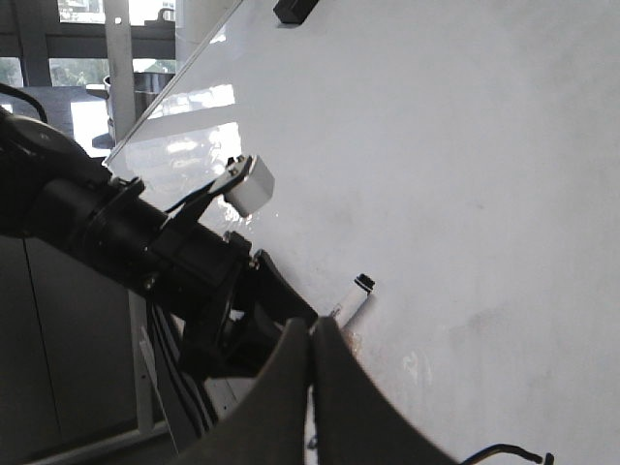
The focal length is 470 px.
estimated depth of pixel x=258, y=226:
0.499m
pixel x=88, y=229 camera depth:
0.293m
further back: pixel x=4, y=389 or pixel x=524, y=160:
pixel x=4, y=389
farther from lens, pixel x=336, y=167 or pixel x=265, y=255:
pixel x=336, y=167
